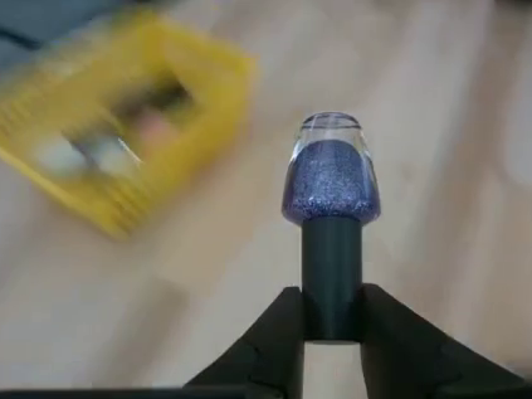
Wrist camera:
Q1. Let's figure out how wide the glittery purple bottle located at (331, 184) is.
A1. The span of the glittery purple bottle located at (331, 184) from edge to edge is 24 millimeters.

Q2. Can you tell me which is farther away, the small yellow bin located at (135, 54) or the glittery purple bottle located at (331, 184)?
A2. From the camera's viewpoint, the farther of the small yellow bin located at (135, 54) and the glittery purple bottle located at (331, 184) is the small yellow bin.

